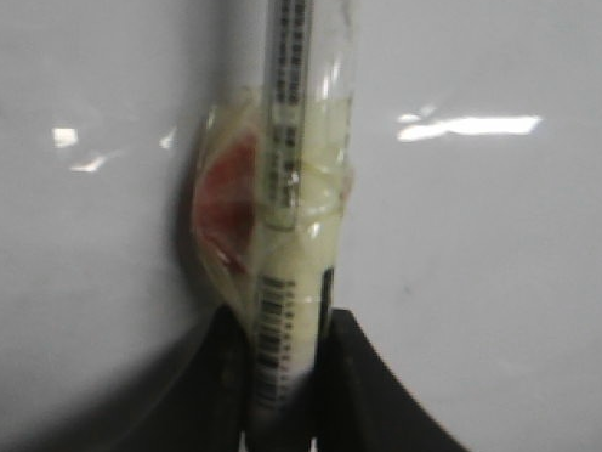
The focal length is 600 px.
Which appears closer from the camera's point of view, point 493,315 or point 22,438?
point 22,438

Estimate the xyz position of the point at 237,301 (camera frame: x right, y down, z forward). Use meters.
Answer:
(-0.012, 0.014, 0.109)

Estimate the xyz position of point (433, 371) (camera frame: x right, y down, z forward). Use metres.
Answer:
(0.035, 0.038, 0.164)

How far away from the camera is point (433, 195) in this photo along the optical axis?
0.151 m

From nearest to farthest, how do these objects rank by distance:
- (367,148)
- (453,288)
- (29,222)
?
1. (29,222)
2. (367,148)
3. (453,288)

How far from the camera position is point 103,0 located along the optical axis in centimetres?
10.7

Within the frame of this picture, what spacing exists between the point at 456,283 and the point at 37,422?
0.104 m

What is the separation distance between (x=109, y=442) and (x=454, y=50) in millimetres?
118

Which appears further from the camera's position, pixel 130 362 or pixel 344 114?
pixel 130 362

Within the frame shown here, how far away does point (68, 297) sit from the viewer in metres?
0.118

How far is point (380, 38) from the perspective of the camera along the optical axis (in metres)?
0.134

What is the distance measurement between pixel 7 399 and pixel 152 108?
63 mm

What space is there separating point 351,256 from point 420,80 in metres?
0.045

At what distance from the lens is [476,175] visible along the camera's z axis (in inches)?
6.09

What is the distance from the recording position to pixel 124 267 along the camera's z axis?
0.122 meters

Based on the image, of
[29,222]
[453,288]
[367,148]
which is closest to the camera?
[29,222]

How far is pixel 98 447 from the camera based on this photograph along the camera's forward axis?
13.0 centimetres

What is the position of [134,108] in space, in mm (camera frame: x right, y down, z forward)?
(-32, -23, 114)

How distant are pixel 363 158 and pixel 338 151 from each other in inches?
1.80

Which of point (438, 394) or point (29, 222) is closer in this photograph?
point (29, 222)

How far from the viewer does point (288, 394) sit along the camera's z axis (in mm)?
104

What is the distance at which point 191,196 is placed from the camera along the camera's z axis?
12.5 centimetres

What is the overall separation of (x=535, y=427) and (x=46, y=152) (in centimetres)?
16.0
